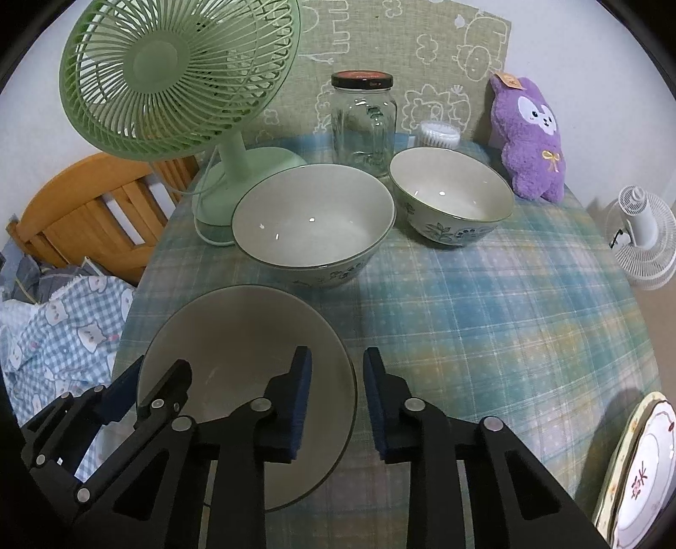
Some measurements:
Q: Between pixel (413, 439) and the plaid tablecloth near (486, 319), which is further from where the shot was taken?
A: The plaid tablecloth near (486, 319), I'd say.
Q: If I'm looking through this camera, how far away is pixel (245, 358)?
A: It's roughly 161 mm from the lens.
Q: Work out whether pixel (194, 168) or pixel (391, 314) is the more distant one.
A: The farther one is pixel (194, 168).
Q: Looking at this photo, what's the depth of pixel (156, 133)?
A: 146 mm.
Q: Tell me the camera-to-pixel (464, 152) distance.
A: I'd say 363 mm.
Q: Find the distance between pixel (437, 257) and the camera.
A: Around 245 mm.
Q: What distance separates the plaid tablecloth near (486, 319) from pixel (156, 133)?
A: Somewhere around 327 mm.
